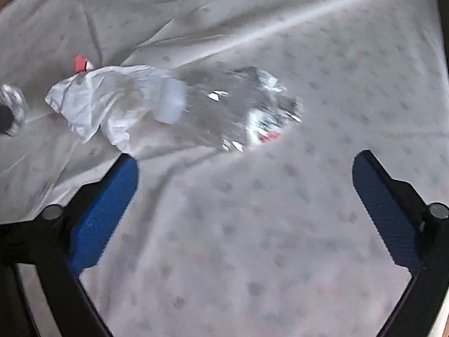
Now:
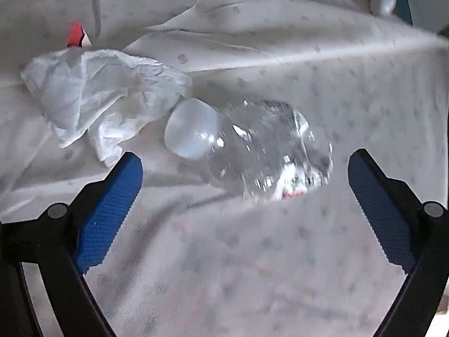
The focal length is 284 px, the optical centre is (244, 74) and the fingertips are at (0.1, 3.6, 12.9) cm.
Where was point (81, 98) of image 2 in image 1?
[91, 104]
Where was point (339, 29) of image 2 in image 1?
out of view
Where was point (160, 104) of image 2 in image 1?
[153, 96]
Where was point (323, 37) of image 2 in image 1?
[285, 7]
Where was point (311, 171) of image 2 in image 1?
[278, 112]
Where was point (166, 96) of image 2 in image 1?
[157, 89]
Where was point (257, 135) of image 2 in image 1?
[229, 97]
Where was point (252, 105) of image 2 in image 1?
[224, 76]
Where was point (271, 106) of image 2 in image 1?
[240, 72]
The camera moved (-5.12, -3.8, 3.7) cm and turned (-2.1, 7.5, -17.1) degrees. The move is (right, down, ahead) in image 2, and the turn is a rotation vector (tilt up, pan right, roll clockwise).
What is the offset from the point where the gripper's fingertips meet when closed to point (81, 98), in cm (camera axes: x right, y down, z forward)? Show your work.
Same point in image 1: (91, 104)
Lens distortion: too large to triangulate
Depth ≈ 14.6 cm
Right of the camera ≈ -9.5 cm
Down from the camera ≈ 1.4 cm
From the fingertips = (right, down, depth) - fingertips = (-9.5, 1.4, 14.6) - (0.1, 3.6, 12.9) = (-9.6, -2.2, 1.7) cm
Between the fingers? no
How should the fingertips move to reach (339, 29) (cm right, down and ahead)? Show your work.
Same point in image 1: out of view, so can't triangulate
Depth ≈ 29.0 cm
Right of the camera ≈ 10.2 cm
Down from the camera ≈ -4.8 cm
From the fingertips = (right, down, depth) - fingertips = (10.2, -4.8, 29.0) - (0.1, 3.6, 12.9) = (10.1, -8.4, 16.1) cm
Between the fingers? no
